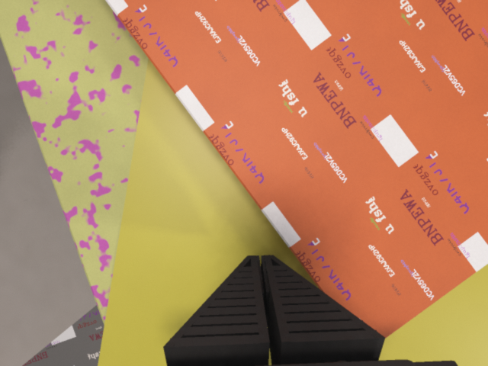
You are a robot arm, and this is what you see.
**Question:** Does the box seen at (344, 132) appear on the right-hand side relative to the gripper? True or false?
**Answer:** True

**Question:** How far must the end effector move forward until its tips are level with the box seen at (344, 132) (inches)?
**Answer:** 0.7 in along the approach axis.

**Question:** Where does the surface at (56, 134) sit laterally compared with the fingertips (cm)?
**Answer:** Approximately 10.4 cm to the left.

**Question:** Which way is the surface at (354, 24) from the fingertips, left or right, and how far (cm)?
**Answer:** Maybe 4.0 cm to the right.

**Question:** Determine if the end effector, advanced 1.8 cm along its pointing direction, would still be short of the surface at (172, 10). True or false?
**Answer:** True

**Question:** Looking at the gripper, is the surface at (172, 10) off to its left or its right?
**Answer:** Looks like left.

